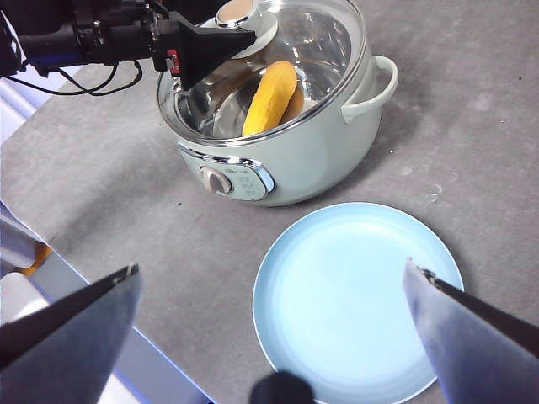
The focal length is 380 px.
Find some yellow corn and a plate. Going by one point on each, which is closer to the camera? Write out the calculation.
Yellow corn: pixel (275, 88), depth ≈ 46.2 cm
Plate: pixel (333, 323), depth ≈ 37.4 cm
Compare the depths: 37.4 < 46.2
Answer: plate
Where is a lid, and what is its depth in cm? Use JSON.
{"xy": [321, 33], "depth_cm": 45.8}
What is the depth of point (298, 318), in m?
0.388
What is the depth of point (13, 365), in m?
0.072
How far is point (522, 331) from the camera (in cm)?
8.9
